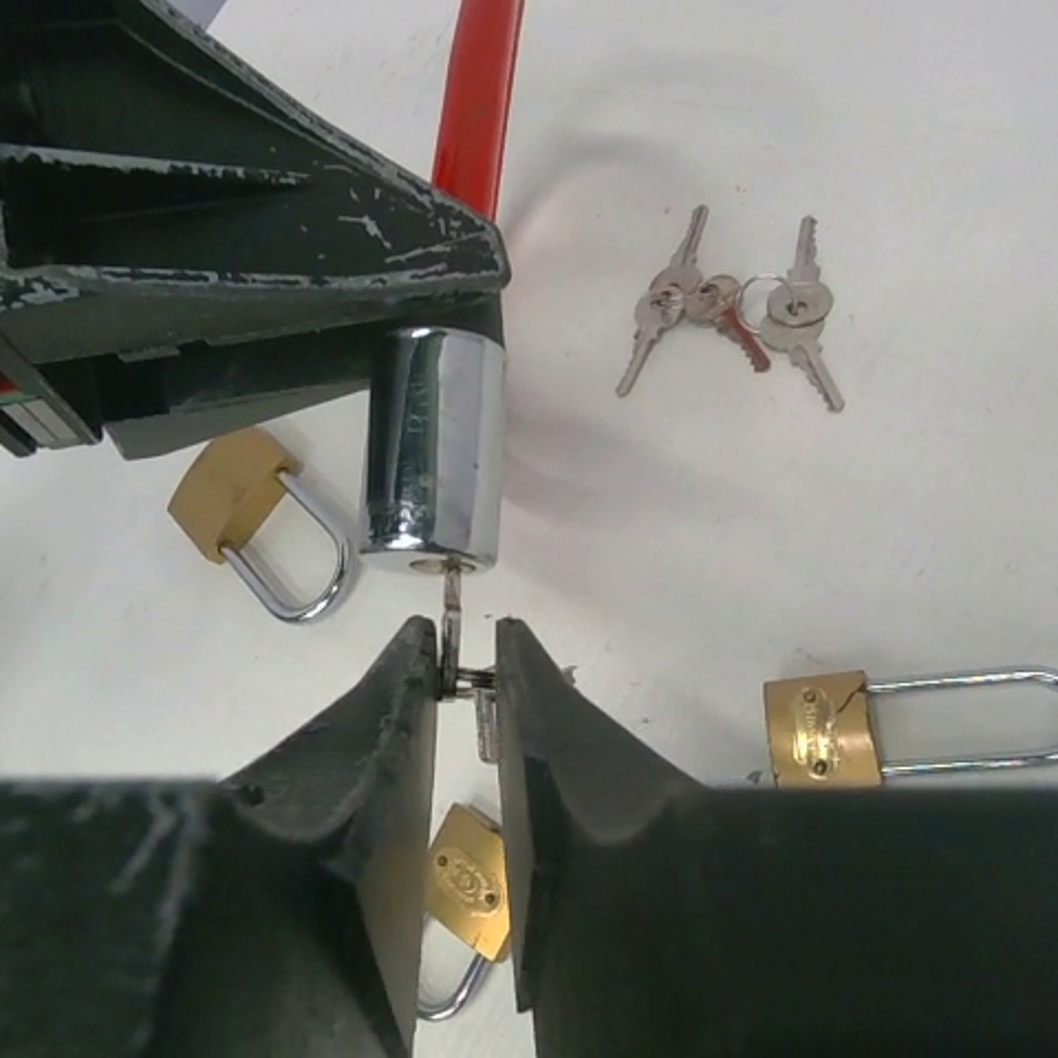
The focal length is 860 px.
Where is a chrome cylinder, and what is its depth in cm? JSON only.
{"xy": [435, 463], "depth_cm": 14.6}
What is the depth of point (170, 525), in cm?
41.2
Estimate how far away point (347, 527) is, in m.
0.350
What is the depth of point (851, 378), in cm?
26.2
